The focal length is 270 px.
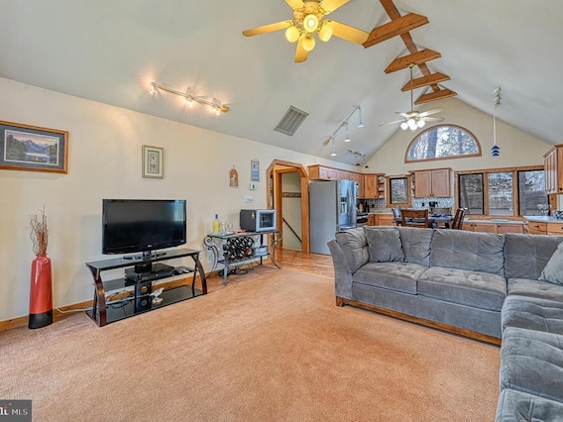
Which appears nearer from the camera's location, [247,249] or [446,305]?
[446,305]

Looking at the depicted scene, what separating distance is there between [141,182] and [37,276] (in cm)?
156

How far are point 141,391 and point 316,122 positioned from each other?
208 inches

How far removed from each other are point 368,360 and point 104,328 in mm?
2548

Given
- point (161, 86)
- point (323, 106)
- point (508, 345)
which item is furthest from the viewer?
point (323, 106)

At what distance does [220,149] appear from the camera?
4711 millimetres

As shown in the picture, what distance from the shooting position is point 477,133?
7123 mm

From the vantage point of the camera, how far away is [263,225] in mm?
4792

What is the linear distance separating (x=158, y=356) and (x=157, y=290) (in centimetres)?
170

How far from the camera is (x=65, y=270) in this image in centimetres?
307

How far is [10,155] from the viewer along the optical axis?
2.73 meters

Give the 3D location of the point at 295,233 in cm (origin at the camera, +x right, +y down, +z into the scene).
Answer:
(40, 61, 733)

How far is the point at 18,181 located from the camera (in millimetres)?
2785

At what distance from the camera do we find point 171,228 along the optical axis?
363cm

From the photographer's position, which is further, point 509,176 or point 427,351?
point 509,176

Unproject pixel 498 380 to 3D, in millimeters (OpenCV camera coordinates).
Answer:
(1515, 1189, 1870)

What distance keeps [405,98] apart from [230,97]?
4854 millimetres

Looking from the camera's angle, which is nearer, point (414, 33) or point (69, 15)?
point (69, 15)

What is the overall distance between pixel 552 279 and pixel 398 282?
1.29 metres

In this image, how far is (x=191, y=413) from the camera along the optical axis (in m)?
1.60

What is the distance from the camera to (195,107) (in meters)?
3.99

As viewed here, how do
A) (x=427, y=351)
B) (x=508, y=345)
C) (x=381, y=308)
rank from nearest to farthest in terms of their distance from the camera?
(x=508, y=345)
(x=427, y=351)
(x=381, y=308)

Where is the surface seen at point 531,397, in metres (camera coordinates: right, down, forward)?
(0.98, 0.73, 1.05)
